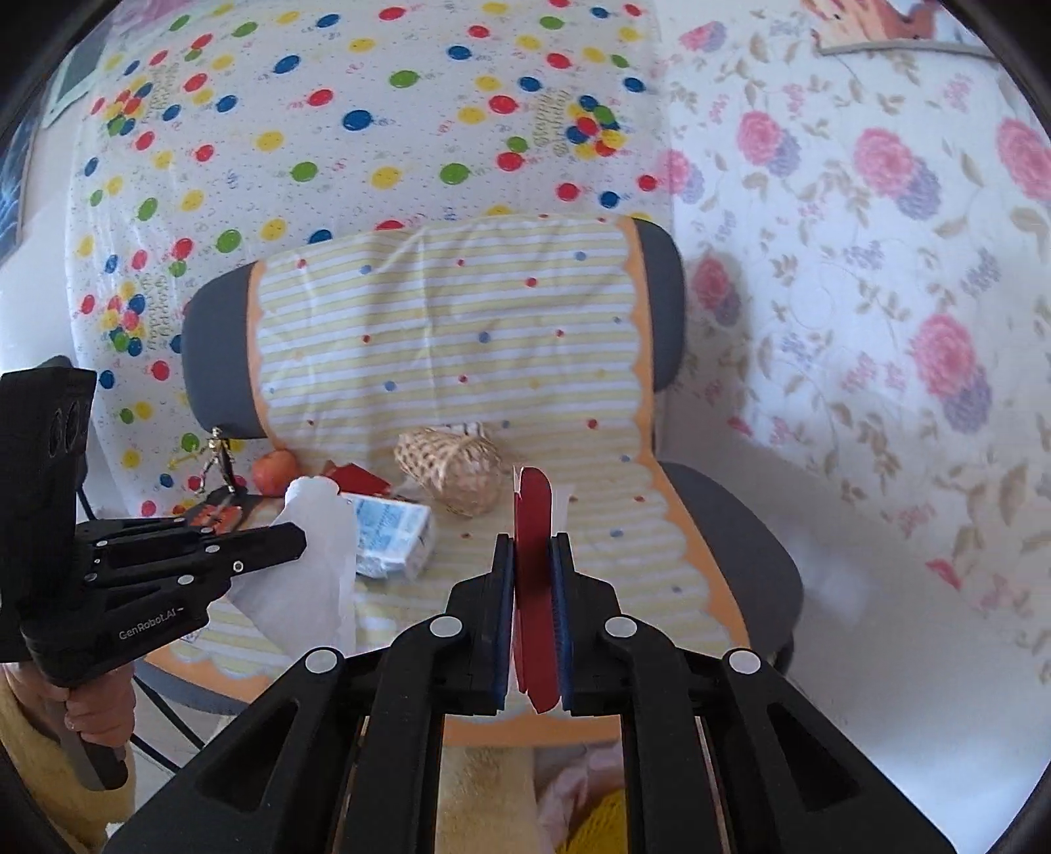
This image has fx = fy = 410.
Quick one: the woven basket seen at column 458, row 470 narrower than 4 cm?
Nope.
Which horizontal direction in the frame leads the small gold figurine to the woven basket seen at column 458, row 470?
Right.
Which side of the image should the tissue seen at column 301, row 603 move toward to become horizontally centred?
Right.
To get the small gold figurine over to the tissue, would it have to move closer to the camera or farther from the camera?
Closer.
